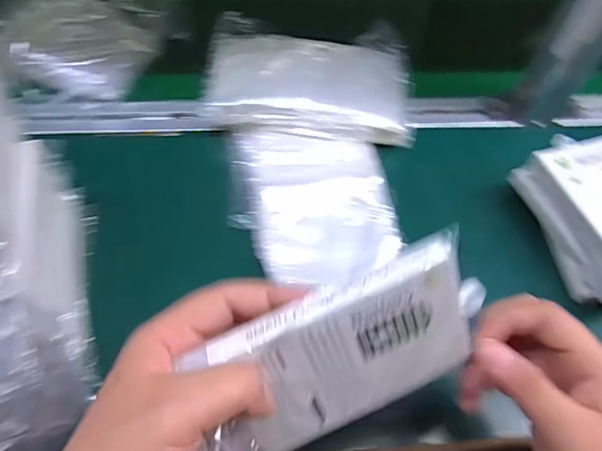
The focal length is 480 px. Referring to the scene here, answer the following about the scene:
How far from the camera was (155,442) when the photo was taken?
17.3 cm

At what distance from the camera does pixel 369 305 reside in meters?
0.214

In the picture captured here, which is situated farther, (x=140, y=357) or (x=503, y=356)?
(x=503, y=356)

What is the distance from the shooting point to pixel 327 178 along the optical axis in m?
0.424

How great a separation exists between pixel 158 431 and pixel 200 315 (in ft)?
0.182

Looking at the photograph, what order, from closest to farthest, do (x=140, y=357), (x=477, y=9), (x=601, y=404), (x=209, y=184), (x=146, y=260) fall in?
1. (x=140, y=357)
2. (x=601, y=404)
3. (x=146, y=260)
4. (x=209, y=184)
5. (x=477, y=9)

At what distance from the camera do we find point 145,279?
37.3 cm

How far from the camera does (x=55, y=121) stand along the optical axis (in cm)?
43.6

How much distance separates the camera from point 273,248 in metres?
0.382

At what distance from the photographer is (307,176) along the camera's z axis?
425 millimetres

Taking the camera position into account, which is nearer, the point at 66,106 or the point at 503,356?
the point at 503,356

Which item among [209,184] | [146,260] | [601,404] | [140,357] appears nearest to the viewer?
[140,357]

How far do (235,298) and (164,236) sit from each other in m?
0.187

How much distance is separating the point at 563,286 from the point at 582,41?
218 millimetres

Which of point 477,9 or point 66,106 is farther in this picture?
point 477,9

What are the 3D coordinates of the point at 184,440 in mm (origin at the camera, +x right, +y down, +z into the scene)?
(-43, 79, 175)

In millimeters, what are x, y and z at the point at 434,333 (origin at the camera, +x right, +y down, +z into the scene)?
(65, 53, 235)

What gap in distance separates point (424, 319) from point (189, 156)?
0.277 meters

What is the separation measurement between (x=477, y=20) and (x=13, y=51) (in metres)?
0.590

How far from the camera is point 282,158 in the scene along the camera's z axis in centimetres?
43.9

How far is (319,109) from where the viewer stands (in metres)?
0.440

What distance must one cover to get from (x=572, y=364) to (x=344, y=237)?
193mm

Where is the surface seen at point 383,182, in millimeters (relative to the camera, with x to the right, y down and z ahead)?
(73, -38, 425)
